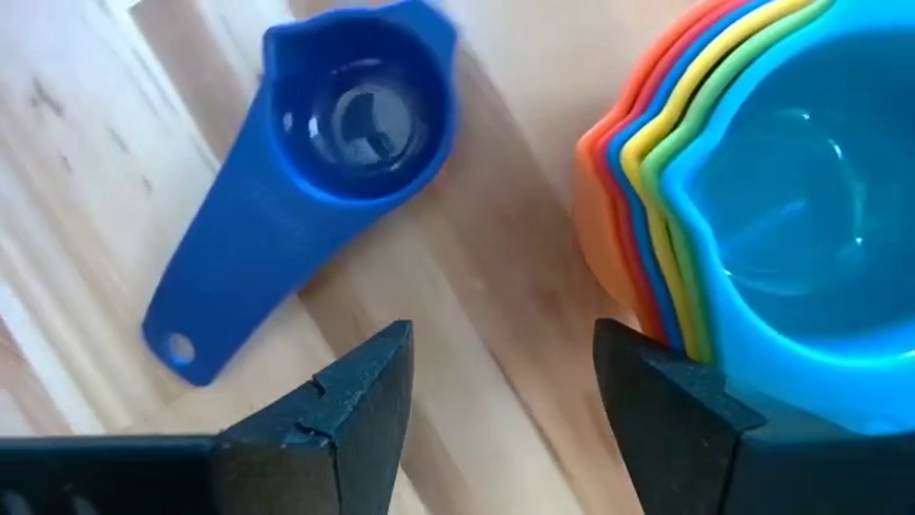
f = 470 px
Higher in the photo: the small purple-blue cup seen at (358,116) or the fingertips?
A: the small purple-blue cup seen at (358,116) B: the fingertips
A
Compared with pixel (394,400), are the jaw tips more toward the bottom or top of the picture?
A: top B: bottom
A
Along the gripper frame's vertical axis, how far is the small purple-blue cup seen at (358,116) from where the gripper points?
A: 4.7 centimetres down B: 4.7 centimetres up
B
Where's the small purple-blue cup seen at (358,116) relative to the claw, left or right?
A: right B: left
B
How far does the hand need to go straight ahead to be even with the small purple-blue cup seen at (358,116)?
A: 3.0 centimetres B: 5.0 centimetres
B
